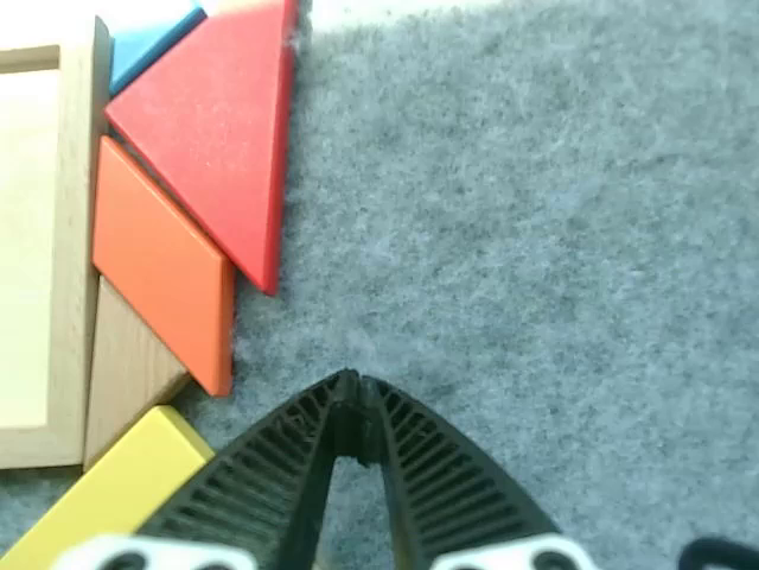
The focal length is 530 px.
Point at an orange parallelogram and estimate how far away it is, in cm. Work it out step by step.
Position in the image: (167, 263)
Edge pixels: (126, 299), (202, 231)
Size in the image = sqrt((202 - 126)^2 + (299 - 231)^2) = 102 px
Actual size: about 2.5 cm
Distance = focal length * actual size / size in the image = 530 * 2.5 / 102 = 13.0 cm
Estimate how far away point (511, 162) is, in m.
0.14
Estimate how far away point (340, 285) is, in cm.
14.1
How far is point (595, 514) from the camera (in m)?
0.13
